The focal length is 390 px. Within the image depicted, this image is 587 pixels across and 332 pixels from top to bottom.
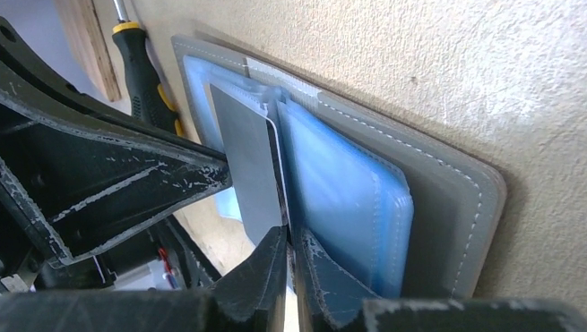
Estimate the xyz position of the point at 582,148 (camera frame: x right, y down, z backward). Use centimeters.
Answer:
(5.0, -0.3, -6.6)

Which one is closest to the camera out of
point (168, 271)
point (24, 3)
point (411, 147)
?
point (411, 147)

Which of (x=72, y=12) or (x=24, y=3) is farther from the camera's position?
(x=24, y=3)

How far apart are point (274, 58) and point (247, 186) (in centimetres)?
5.9

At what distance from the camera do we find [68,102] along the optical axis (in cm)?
16.7

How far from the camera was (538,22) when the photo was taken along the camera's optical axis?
6.5 cm

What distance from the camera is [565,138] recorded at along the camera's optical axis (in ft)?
0.22

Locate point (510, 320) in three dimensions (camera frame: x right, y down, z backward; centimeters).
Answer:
(1.8, 1.3, -3.2)

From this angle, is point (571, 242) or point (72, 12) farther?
point (72, 12)

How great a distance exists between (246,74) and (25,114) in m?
0.08

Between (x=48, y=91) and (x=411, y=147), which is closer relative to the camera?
(x=411, y=147)

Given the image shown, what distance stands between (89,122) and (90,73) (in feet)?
1.17

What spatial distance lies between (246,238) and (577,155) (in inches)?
7.71

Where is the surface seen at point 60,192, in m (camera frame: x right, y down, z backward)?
(-0.101, 0.012, -0.168)

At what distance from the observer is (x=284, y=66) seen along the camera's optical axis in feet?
0.44

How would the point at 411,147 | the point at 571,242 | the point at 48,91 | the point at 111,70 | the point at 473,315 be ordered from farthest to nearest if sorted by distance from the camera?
the point at 111,70 > the point at 48,91 > the point at 411,147 > the point at 571,242 > the point at 473,315

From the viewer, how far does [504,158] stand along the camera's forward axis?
7.9 centimetres

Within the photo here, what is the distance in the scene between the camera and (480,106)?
0.261ft

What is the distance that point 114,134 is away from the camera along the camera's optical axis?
0.531 ft

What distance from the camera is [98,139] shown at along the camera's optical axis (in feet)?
0.52

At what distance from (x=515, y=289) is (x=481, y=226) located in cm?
1.7

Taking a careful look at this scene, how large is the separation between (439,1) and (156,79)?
0.707 ft

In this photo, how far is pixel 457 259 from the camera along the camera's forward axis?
9.5cm
